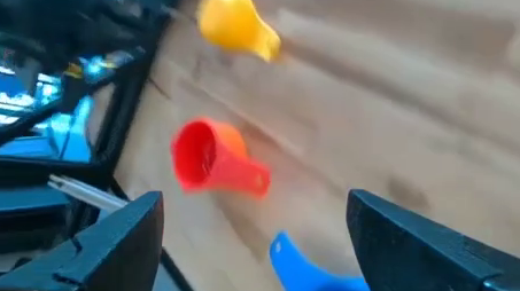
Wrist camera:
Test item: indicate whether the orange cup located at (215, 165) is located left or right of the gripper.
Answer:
Left.
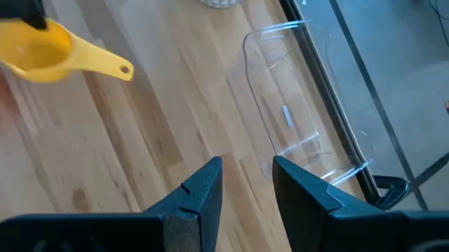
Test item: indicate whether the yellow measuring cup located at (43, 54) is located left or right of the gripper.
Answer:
Left.
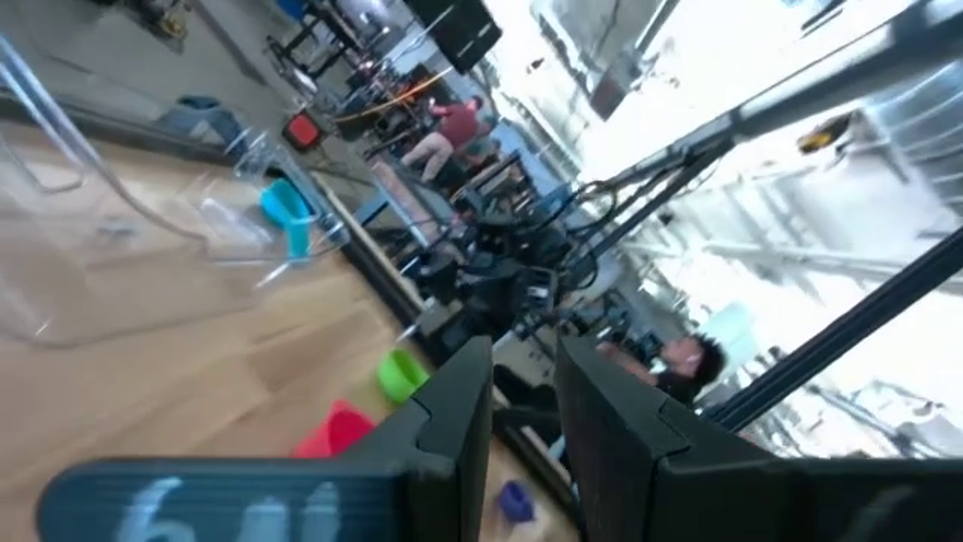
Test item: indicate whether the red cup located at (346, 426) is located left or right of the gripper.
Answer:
Left.
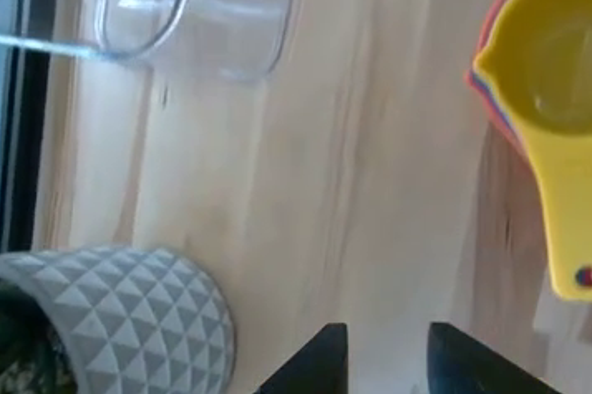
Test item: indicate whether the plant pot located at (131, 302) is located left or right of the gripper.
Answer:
Left.
